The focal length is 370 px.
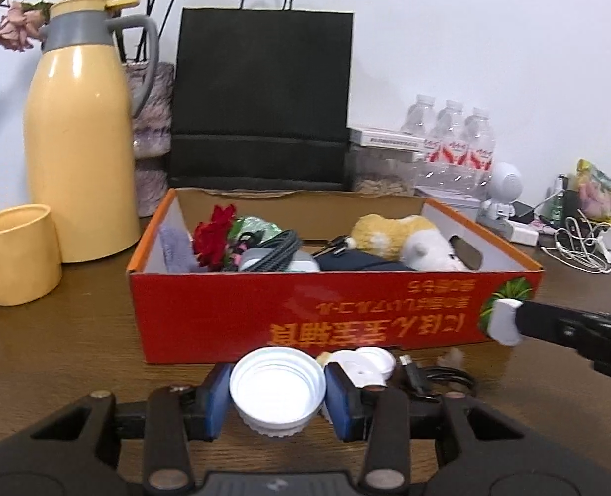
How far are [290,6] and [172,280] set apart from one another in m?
0.551

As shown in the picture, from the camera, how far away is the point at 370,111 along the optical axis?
630 millimetres

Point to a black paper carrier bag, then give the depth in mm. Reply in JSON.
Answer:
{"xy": [263, 101], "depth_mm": 499}

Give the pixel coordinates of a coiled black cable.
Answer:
[437,376]

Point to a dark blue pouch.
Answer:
[357,262]

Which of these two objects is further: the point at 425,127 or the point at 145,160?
the point at 425,127

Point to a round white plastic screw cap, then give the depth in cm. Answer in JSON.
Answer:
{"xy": [276, 390], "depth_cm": 13.2}

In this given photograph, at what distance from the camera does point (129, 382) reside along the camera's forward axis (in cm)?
21.1

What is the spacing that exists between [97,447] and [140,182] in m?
0.514

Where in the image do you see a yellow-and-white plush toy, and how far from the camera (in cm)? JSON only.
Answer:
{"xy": [406, 237], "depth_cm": 38.3}

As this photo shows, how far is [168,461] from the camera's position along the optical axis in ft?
0.197

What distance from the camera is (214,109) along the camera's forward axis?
494 millimetres

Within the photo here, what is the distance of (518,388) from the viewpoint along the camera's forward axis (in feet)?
0.769

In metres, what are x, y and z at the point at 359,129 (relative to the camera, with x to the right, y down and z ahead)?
(0.077, -0.168, 0.500)

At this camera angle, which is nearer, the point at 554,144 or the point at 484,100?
the point at 484,100

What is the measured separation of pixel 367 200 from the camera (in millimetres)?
460

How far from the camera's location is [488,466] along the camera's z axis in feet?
0.184

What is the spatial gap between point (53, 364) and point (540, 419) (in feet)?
1.172

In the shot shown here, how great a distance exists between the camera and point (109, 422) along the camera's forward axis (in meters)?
0.076

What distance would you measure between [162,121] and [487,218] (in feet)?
2.052

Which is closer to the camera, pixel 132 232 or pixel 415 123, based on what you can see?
pixel 132 232

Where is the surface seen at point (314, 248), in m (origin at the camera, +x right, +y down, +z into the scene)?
(0.011, 0.000, 0.455)

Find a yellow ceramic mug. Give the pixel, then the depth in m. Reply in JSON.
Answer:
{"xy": [13, 262], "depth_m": 0.259}
